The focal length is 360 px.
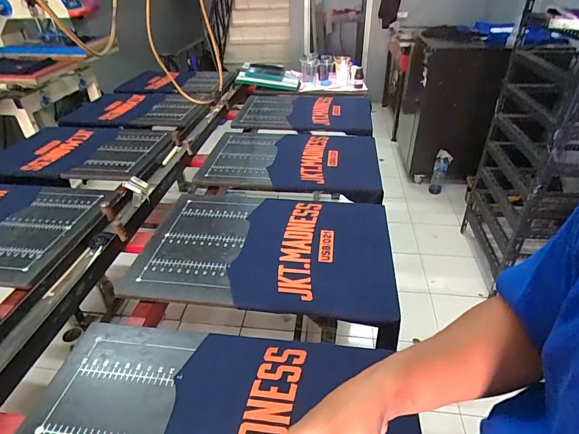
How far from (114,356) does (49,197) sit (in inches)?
27.72

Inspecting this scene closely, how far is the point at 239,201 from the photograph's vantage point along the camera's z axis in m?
1.074

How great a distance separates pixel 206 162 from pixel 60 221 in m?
0.534

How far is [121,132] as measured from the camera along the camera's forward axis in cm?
158.4

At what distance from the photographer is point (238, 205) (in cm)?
106.2

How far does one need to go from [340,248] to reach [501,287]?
509 mm

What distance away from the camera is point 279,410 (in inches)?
22.16

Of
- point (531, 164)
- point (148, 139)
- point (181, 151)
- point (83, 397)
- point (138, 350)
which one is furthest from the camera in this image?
point (531, 164)

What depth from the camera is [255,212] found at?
1.028m

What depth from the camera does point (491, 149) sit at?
2095 mm

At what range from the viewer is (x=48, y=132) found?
2.019 m

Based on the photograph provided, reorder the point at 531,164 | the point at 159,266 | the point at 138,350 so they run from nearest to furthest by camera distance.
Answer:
the point at 138,350 → the point at 159,266 → the point at 531,164

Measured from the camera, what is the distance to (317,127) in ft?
5.256

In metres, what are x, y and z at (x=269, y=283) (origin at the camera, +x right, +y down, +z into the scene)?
(-0.045, 0.146, 0.793)

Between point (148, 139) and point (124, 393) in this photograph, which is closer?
point (124, 393)

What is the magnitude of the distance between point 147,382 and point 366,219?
25.99 inches

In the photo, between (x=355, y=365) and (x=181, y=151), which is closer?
(x=355, y=365)

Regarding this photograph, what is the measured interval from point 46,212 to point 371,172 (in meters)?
1.059

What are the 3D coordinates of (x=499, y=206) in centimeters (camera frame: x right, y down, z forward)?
(135.5, -6.6, 232.2)

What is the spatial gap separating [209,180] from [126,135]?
2.047 ft

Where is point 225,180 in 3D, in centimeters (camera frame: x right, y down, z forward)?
(-21.5, -12.4, 120.7)

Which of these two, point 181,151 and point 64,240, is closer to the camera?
point 64,240

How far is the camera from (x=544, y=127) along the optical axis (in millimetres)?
2064
